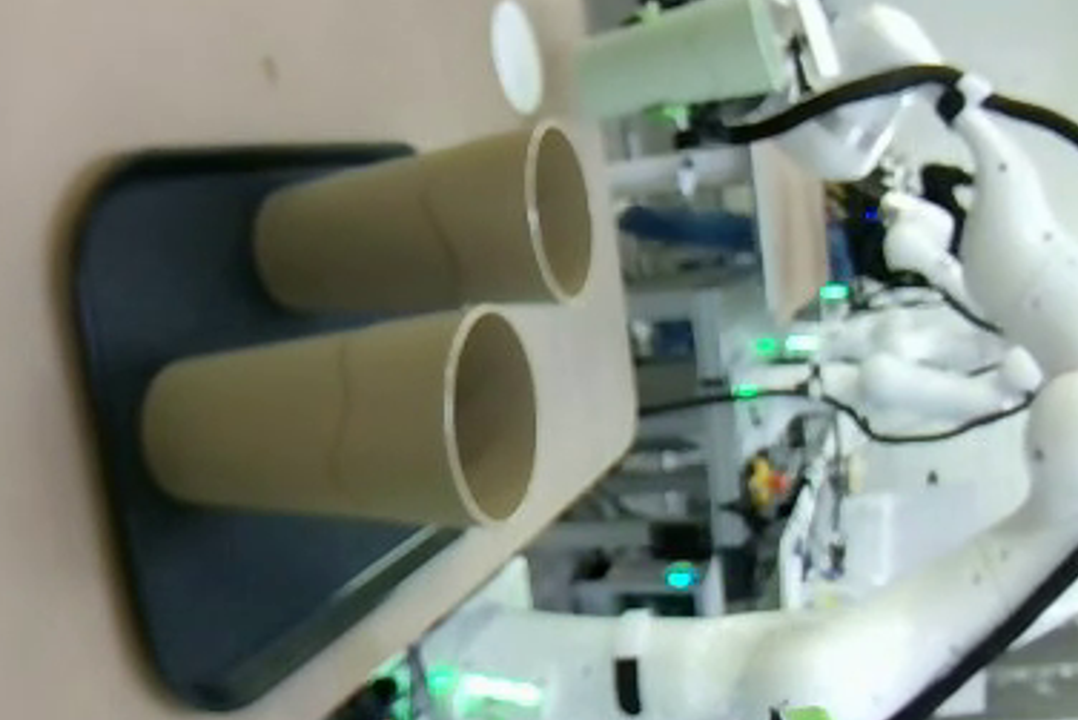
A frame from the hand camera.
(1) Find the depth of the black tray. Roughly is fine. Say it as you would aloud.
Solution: Fifty-one centimetres.
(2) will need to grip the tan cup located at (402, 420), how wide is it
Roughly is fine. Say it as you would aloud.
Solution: Seven centimetres.
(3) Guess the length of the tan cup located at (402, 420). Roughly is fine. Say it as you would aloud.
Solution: Seventeen centimetres.
